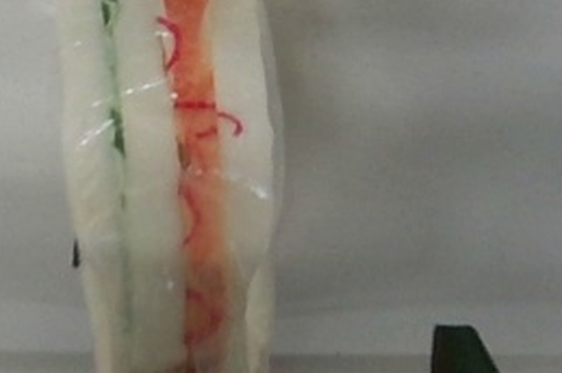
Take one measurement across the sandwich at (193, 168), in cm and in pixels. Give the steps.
True size ≈ 4.9 cm
Edge pixels: (67, 182), (280, 159)
Apparent size = √((280 - 67)² + (182 - 159)²) = 214 px
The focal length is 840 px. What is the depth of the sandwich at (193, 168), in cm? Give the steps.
Distance = focal length · true size / apparent size = 840 · 4.9 / 214 = 19.2 cm
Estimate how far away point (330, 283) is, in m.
0.284
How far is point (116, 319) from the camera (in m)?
0.183
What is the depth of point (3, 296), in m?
0.286
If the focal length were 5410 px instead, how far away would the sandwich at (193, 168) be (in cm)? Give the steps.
Distance = focal length · true size / apparent size = 5410 · 4.9 / 214 = 123.9 cm
